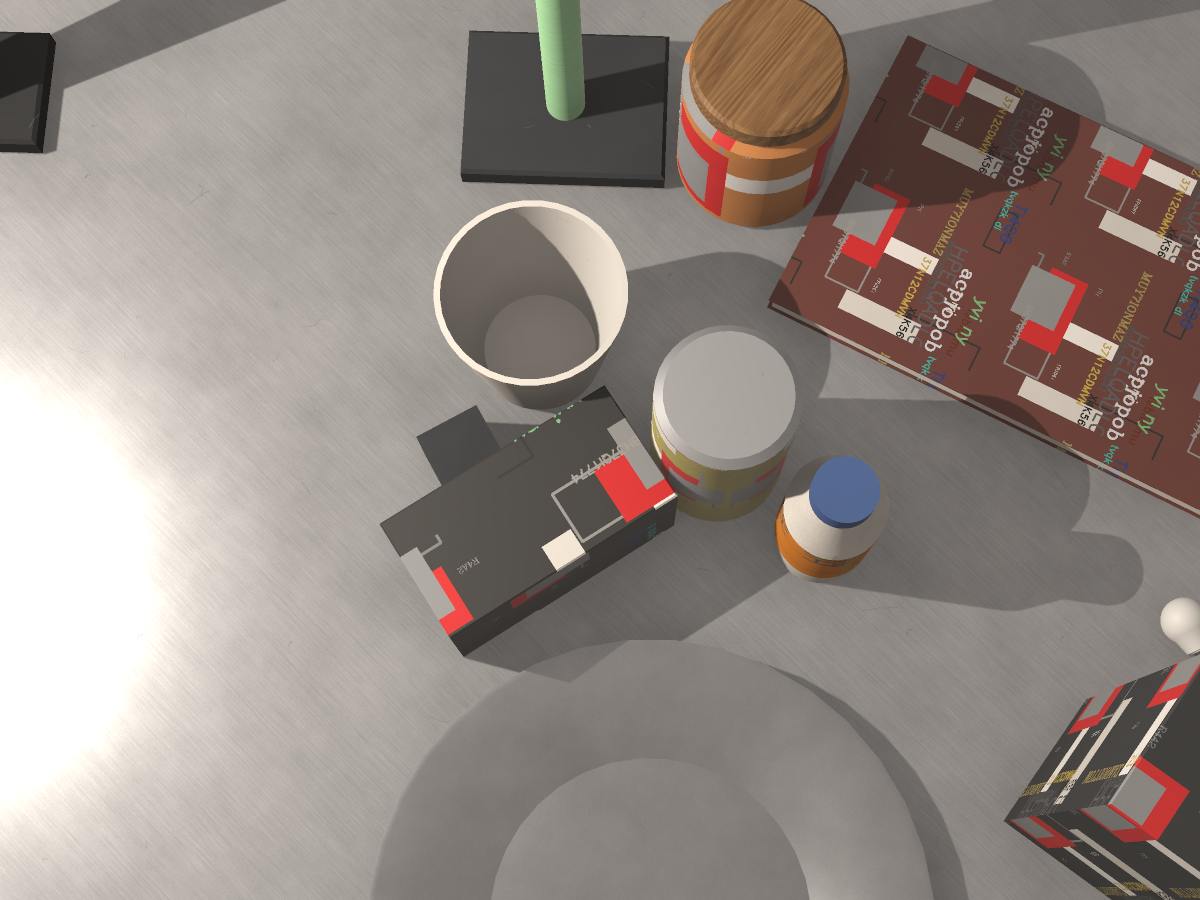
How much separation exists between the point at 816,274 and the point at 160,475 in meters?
0.347

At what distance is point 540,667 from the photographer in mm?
854

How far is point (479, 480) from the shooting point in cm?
82.0

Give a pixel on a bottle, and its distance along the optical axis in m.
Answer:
(830, 518), 0.776 m

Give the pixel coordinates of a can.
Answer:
(724, 420)

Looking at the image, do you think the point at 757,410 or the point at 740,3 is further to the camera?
the point at 740,3

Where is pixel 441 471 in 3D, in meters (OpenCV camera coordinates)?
(-0.077, 0.010, 0.861)

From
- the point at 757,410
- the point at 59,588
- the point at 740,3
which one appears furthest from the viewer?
the point at 59,588

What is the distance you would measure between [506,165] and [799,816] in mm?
359

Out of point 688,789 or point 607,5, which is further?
point 607,5

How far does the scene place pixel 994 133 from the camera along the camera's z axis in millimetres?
920

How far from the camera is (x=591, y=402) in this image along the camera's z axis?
0.828 metres

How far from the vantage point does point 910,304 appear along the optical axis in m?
0.899

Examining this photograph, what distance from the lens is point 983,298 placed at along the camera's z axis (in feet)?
2.950

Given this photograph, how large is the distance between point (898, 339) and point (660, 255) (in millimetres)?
130

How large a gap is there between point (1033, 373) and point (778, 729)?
0.722 ft

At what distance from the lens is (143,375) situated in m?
0.909

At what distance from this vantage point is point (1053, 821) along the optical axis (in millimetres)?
766

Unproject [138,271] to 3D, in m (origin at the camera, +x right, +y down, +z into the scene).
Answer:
(-0.240, -0.093, 0.923)
